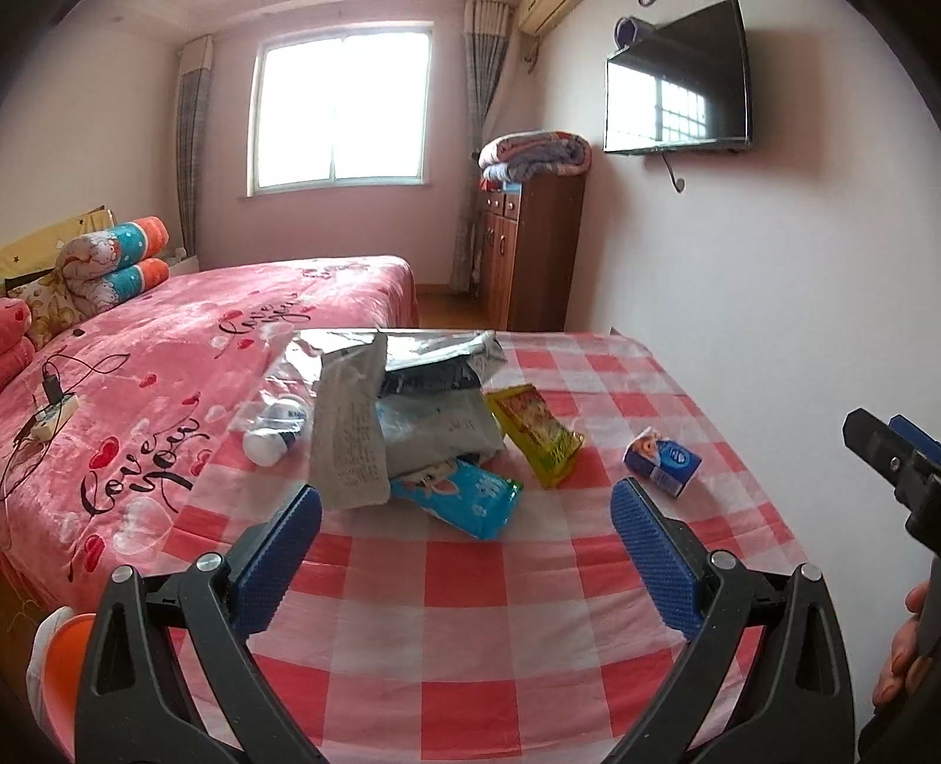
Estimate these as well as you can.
Roughly how long would you say the blue snack packet near (x=462, y=494) is (cm)? Roughly is fine. Answer: Approx. 8 cm
Give the depth of the blue snack packet near (x=462, y=494) relative to the camera. Answer in cm. Roughly is fine. Answer: Approx. 26 cm
